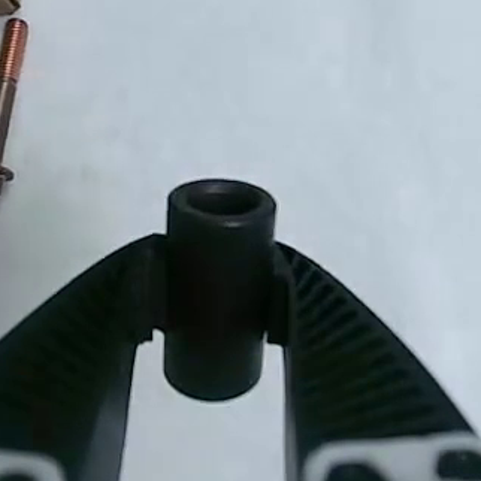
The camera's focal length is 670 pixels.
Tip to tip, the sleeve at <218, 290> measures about 44 mm.
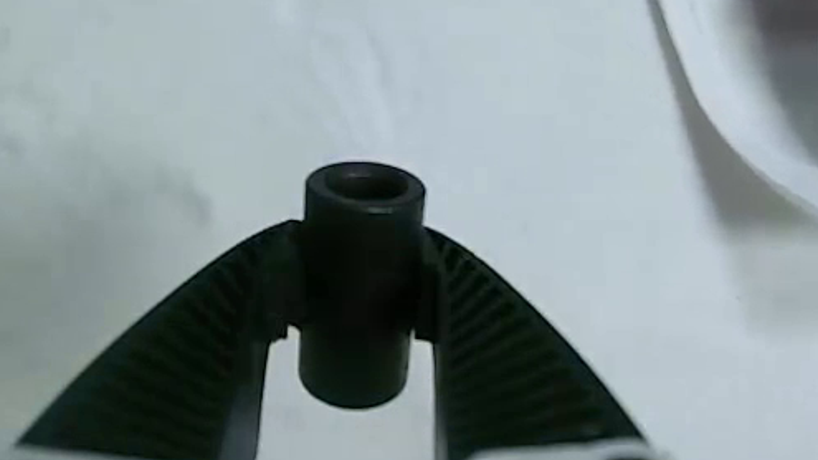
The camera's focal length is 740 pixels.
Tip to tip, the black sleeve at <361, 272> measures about 46 mm.
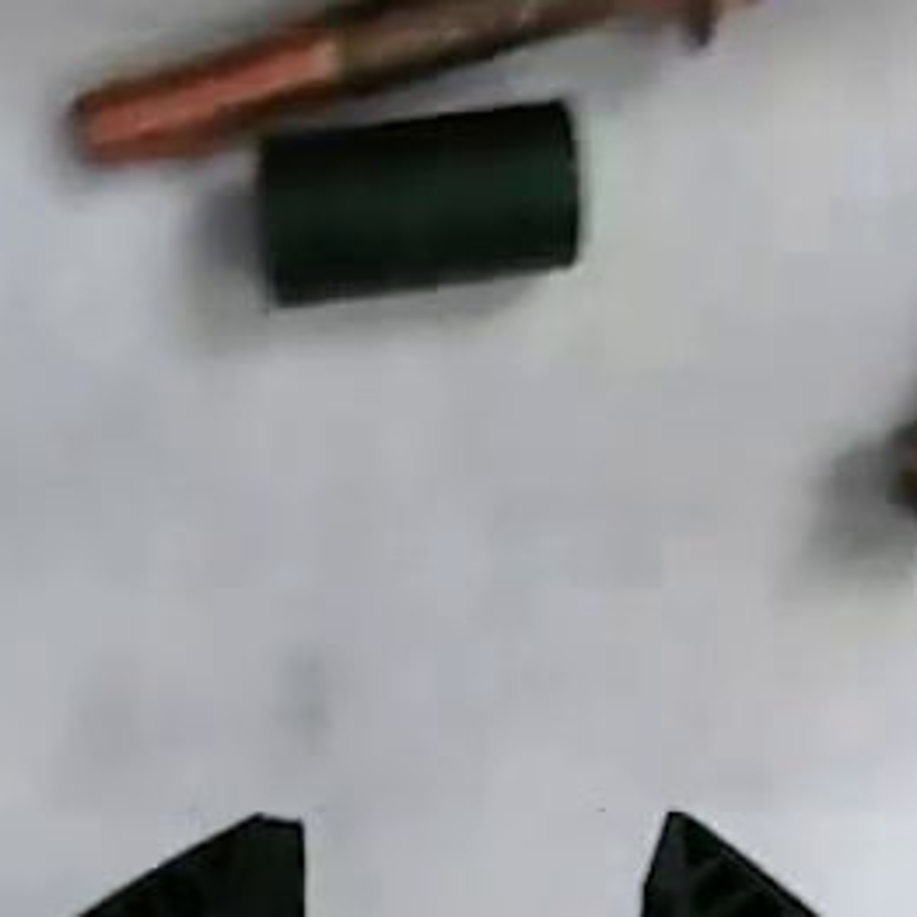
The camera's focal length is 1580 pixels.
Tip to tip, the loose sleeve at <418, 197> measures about 36 mm.
